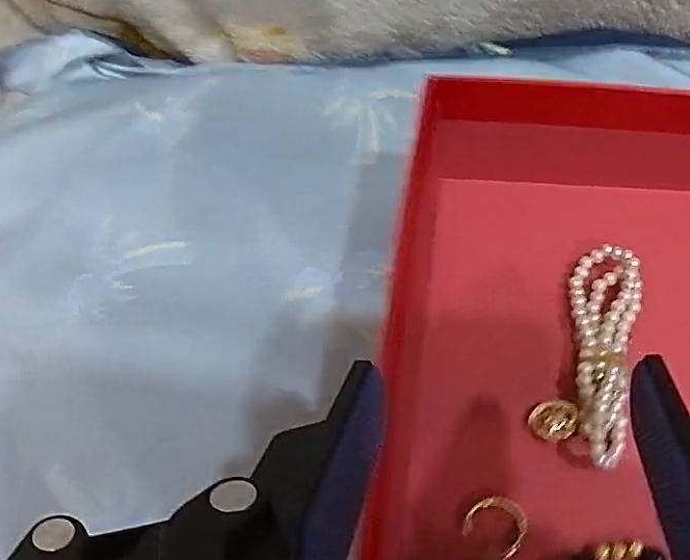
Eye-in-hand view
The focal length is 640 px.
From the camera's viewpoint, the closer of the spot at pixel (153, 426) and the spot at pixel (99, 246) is the spot at pixel (153, 426).
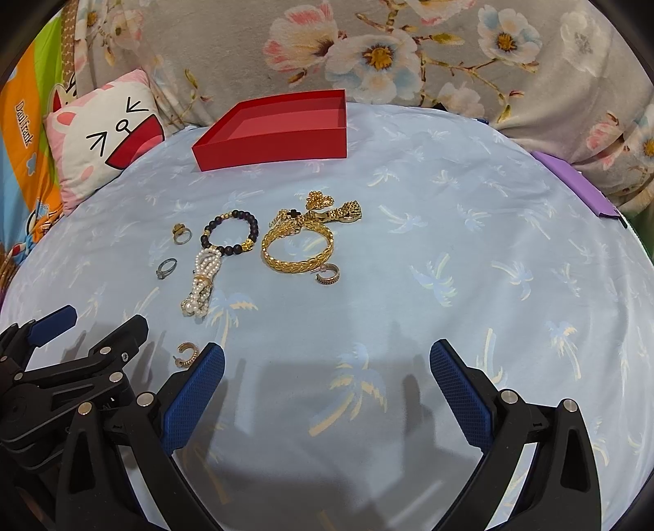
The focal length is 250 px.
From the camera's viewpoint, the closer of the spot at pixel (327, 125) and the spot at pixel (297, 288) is the spot at pixel (297, 288).
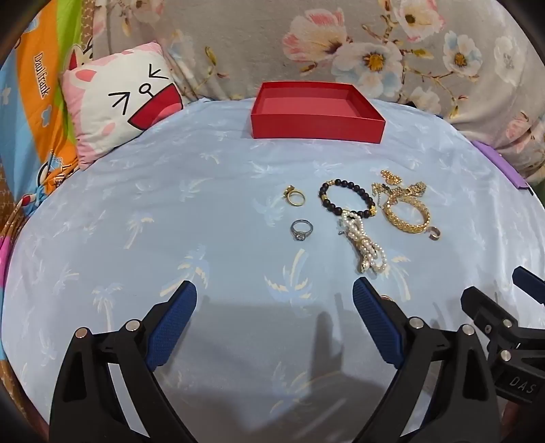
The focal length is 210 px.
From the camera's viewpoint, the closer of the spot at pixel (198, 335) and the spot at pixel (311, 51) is the spot at pixel (198, 335).
